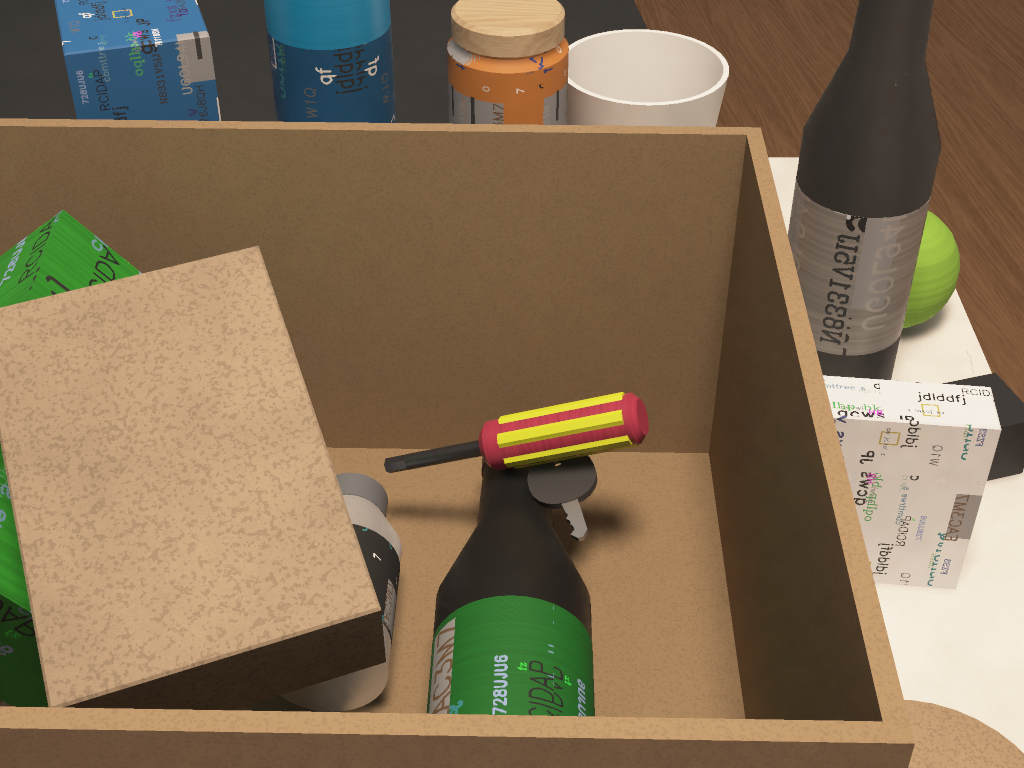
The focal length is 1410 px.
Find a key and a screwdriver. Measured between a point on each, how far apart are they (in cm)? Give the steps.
Key: at (565, 488), depth ≈ 56.9 cm
Screwdriver: at (545, 435), depth ≈ 56.3 cm
Gap in the image plane ≈ 2.3 cm
Depth gap = 56.9 - 56.3 = 0.6 cm
Total distance = sqrt(gap in the image plane^2 + depth gap^2) = sqrt(2.3^2 + 0.6^2) = 2.4 cm
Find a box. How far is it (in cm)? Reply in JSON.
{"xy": [915, 471], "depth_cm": 56.1}
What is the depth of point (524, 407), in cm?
64.8
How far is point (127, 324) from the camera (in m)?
0.44
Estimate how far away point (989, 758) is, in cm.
52.6
